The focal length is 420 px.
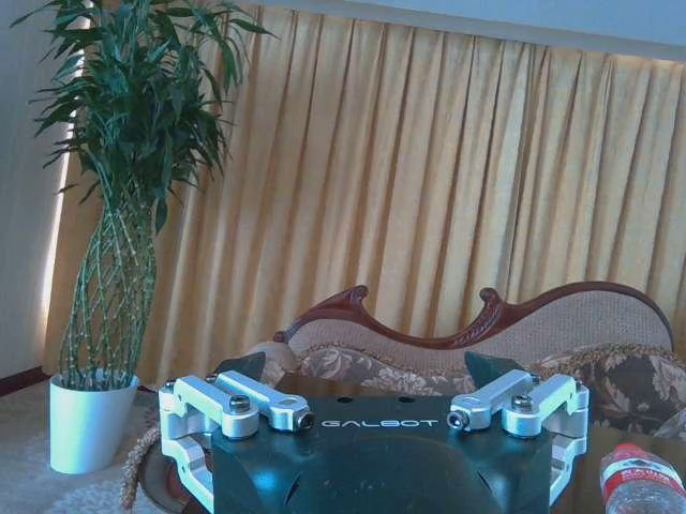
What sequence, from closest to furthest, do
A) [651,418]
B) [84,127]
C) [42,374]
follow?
[651,418] → [84,127] → [42,374]

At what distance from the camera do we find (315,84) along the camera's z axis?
7.842 feet

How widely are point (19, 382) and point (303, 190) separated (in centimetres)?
190.1

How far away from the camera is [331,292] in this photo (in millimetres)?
2379

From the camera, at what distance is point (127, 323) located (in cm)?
187.4

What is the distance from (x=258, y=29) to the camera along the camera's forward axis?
6.071ft

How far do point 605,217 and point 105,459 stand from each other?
8.996 ft

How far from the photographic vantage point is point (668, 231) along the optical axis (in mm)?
2323

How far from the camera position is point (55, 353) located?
7.729 feet

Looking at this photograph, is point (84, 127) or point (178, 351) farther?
point (178, 351)

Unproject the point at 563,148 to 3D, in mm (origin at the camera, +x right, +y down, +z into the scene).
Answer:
(1240, -648, 2375)

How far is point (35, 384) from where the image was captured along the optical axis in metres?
2.394

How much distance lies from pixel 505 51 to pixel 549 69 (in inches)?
10.76

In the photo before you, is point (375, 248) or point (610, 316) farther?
point (375, 248)

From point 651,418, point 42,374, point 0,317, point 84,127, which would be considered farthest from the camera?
point 42,374

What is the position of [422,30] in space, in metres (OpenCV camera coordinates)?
(0.442, -1.310, 2.363)

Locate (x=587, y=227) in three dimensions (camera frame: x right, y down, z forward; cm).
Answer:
(135.7, -19.5, 233.5)

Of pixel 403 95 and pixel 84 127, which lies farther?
pixel 403 95

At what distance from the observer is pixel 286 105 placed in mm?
2397

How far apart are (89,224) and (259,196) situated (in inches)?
39.14

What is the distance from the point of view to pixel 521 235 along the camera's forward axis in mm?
2343

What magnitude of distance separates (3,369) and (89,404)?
3.291ft

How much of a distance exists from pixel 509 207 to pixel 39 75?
257.1 centimetres
